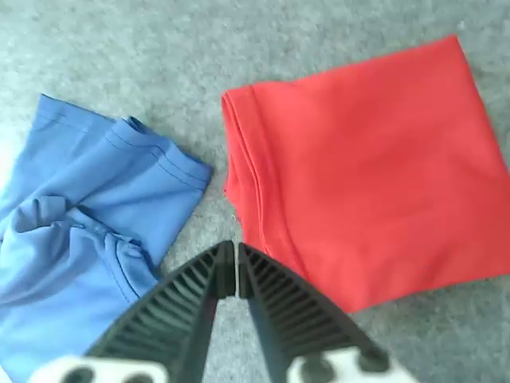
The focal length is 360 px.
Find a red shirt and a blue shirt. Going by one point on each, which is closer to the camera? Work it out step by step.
Red shirt: at (358, 167), depth ≈ 23.0 cm
Blue shirt: at (88, 207), depth ≈ 27.7 cm
Compare the depths: 23.0 < 27.7
Closer: red shirt
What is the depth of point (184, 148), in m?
0.282
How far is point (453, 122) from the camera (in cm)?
22.6
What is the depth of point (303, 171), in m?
0.232
